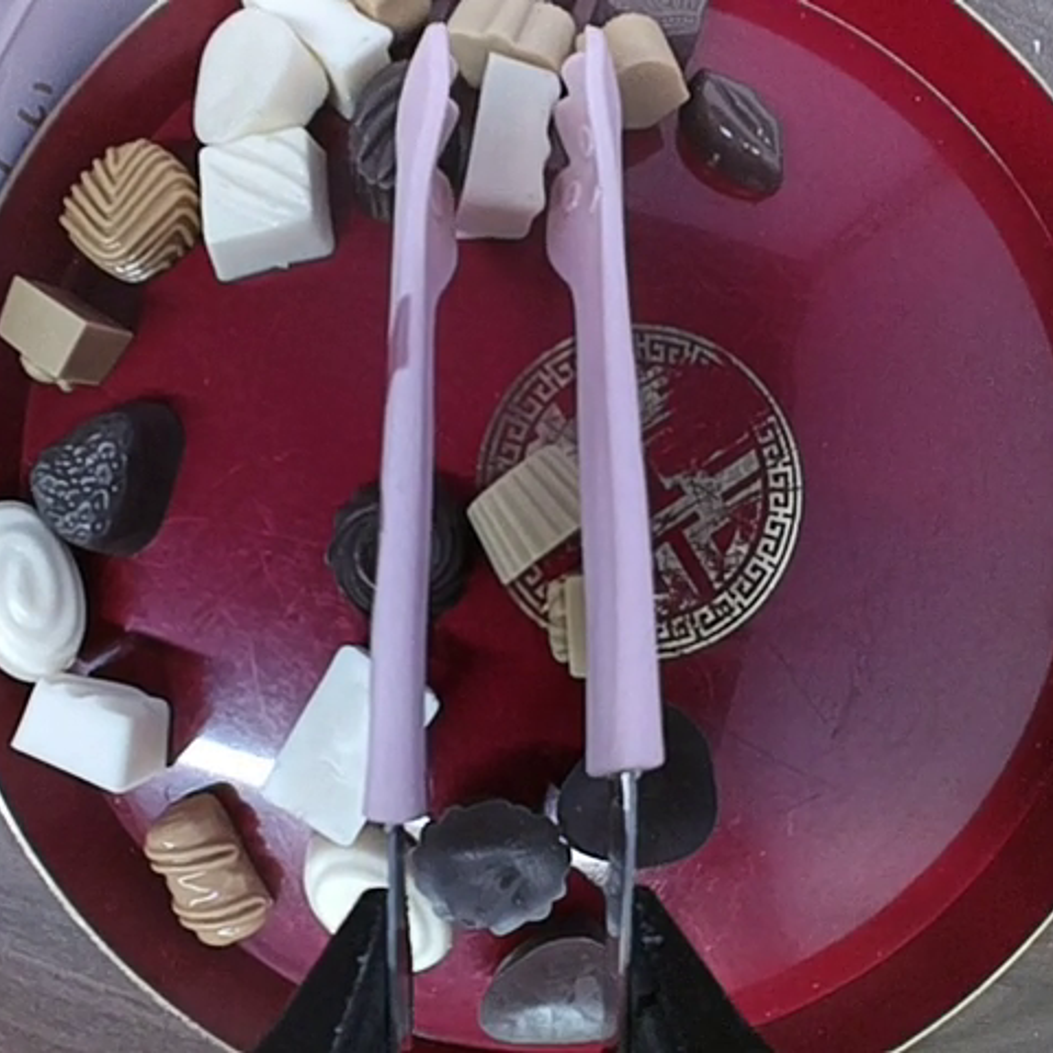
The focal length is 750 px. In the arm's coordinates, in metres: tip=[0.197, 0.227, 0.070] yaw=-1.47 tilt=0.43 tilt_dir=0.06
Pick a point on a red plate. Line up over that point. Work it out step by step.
Red plate: at (911, 352)
Spot straight below the gripper: (504, 816)
Offset right in the image ≈ 0.100 m
Offset up in the image ≈ 0.093 m
Image right, in the arm's axes = (cos(yaw), sin(yaw)) = (cos(-1.47), sin(-1.47)) = (0.101, -0.995)
Image up, in the arm's axes = (-sin(yaw), cos(yaw)) = (0.995, 0.101)
Move = offset right × image right + offset up × image up = 0.100 × (0.101, -0.995) + 0.093 × (0.995, 0.101) = (0.103, -0.090) m
Target = tip + move = (0.197, 0.227) + (0.103, -0.090) = (0.300, 0.137) m
Length of the move = √(0.103² + (-0.090)²) = 0.137 m
Lined up to begin with (within 0.02 m)? 0.137 ≥ 0.02, so no
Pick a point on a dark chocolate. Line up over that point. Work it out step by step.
Dark chocolate: at (492, 861)
Spot straight below the gripper: (504, 816)
Offset right in the image ≈ -0.002 m
Offset up in the image ≈ -0.010 m
Image right, in the arm's axes = (cos(yaw), sin(yaw)) = (cos(-1.47), sin(-1.47)) = (0.101, -0.995)
Image up, in the arm's axes = (-sin(yaw), cos(yaw)) = (0.995, 0.101)
Move = offset right × image right + offset up × image up = -0.002 × (0.101, -0.995) + (-0.010) × (0.995, 0.101) = (-0.010, 0.001) m
Target = tip + move = (0.197, 0.227) + (-0.010, 0.001) = (0.187, 0.228) m
Length of the move = √((-0.010)² + 0.001²) = 0.010 m
Lined up to begin with (within 0.02 m)? 0.010 < 0.02, so yes
